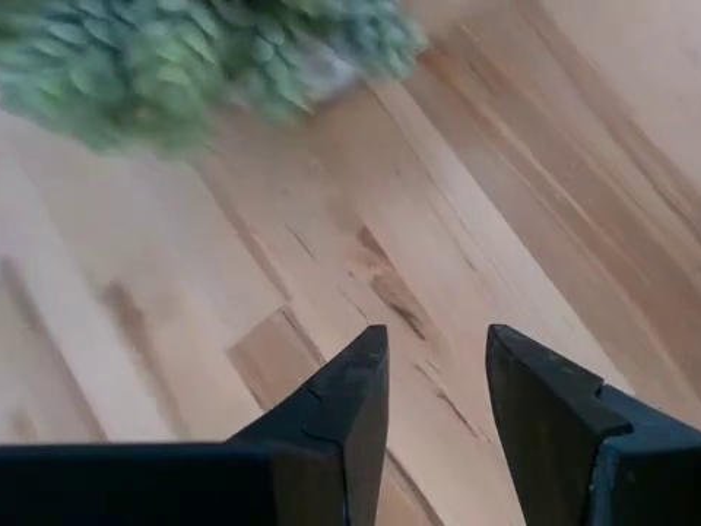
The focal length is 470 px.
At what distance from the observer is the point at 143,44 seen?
9.4 cm

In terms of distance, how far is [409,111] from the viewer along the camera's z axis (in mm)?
178

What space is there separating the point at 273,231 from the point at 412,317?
70mm

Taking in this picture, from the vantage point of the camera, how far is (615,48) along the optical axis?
14.8cm

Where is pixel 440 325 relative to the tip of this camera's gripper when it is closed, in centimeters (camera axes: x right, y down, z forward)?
(1.2, 0.5, 7.0)

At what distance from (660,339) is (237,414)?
0.570 feet

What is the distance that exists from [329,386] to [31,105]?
0.261ft

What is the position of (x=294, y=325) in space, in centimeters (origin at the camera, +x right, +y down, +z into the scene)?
(-2.3, 2.6, 20.3)

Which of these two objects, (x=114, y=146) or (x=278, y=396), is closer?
(x=114, y=146)

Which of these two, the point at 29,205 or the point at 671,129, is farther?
the point at 29,205

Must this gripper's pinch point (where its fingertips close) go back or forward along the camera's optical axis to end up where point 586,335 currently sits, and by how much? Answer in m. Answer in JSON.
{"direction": "forward", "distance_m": 0.048}

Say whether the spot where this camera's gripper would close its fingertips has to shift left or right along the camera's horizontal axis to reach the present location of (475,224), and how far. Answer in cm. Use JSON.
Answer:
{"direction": "right", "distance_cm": 2.4}

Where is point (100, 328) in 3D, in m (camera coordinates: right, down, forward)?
(-0.125, 0.033, 0.250)

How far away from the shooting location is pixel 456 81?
0.559 feet

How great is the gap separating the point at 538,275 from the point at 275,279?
0.108m

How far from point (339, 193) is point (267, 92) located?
3.15 inches

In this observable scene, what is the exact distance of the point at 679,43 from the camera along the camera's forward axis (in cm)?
14.0

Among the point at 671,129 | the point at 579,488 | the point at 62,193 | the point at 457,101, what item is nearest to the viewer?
the point at 579,488

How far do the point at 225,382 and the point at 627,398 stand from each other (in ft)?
0.604

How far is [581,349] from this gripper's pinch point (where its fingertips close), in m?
0.077

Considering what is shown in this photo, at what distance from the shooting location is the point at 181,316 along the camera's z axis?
0.228m

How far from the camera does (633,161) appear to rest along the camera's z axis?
14.7cm

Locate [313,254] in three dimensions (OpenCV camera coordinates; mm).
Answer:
(-15, -3, 198)

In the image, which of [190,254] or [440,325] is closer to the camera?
[440,325]

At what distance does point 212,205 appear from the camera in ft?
0.715

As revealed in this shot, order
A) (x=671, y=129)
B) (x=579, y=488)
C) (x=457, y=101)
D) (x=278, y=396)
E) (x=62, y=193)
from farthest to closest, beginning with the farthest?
(x=62, y=193)
(x=278, y=396)
(x=457, y=101)
(x=671, y=129)
(x=579, y=488)

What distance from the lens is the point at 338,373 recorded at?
7.9 cm
